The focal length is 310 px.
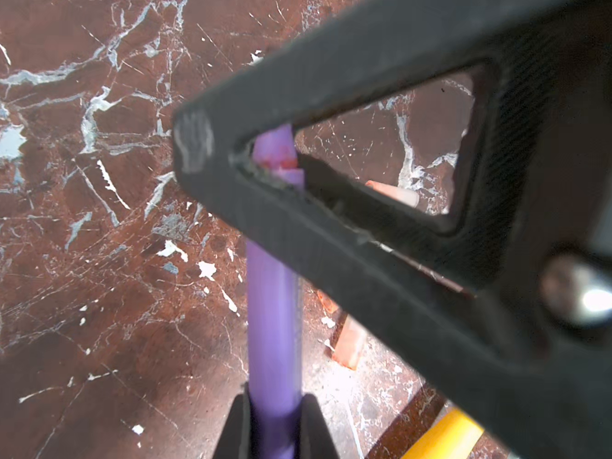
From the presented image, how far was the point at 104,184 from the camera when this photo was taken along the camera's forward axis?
6.58 inches

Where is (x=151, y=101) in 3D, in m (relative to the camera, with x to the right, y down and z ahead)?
(-0.098, -0.075, 0.187)

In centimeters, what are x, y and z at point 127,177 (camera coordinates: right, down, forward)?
(-10.5, -2.8, 17.3)

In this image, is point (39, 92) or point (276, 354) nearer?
point (276, 354)

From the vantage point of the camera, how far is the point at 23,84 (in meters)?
0.16

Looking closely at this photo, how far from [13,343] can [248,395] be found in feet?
0.46

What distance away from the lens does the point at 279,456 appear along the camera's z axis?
0.07 metres

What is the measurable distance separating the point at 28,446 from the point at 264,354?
0.485 feet

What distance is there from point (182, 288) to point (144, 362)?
0.04 meters

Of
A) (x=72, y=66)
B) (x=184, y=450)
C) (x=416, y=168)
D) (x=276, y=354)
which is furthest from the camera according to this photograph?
(x=416, y=168)

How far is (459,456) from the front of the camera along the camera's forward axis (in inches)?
6.99

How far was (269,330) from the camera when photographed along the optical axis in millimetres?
75

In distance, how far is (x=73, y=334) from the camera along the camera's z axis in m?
0.15

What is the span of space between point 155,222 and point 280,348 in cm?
13.0

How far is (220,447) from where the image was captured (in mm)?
65

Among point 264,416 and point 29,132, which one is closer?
point 264,416

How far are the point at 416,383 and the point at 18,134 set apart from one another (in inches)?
10.87

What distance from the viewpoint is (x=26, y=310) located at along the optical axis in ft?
0.47

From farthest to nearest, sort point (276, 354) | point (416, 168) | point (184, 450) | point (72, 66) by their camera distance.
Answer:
1. point (416, 168)
2. point (72, 66)
3. point (184, 450)
4. point (276, 354)

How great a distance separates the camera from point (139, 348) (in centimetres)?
15.6

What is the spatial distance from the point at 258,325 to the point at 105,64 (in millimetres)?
194

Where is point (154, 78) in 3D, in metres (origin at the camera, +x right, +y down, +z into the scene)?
(-0.097, -0.090, 0.191)

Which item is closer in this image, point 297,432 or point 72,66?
point 297,432
